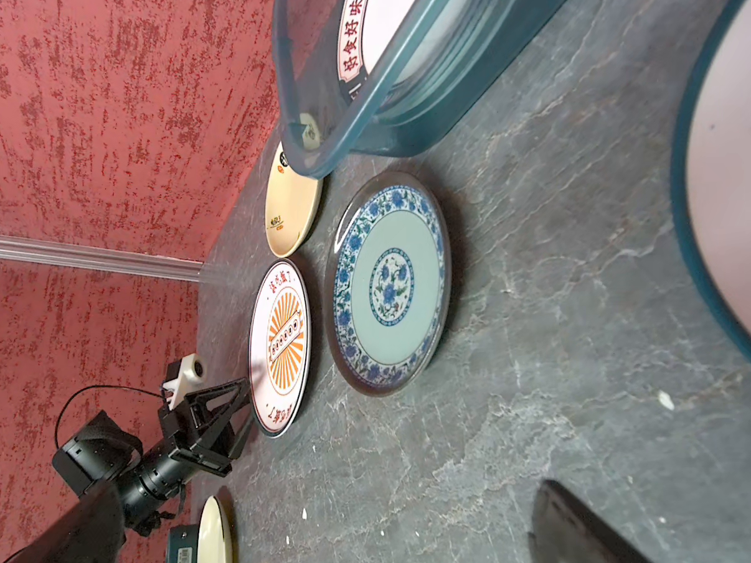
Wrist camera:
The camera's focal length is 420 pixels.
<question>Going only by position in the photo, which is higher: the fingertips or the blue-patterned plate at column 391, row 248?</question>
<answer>The blue-patterned plate at column 391, row 248</answer>
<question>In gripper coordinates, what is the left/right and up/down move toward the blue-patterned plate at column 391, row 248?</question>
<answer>Right 0.057 m and down 0.040 m</answer>
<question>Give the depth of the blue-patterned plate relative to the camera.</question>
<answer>Roughly 0.314 m</answer>
